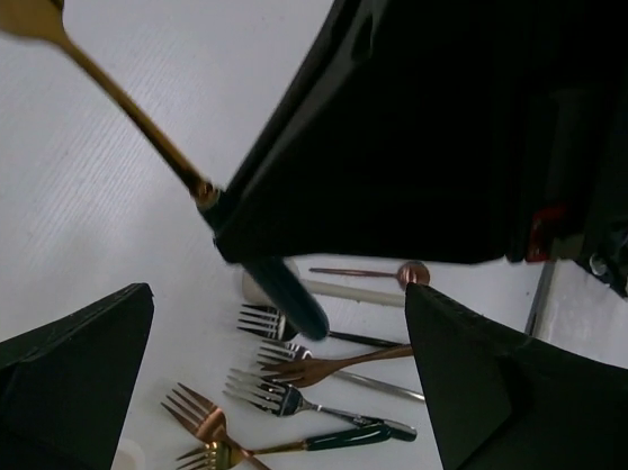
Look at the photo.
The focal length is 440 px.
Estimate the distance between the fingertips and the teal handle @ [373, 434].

29 centimetres

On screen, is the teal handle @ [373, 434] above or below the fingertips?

below

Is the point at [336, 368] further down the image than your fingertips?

yes

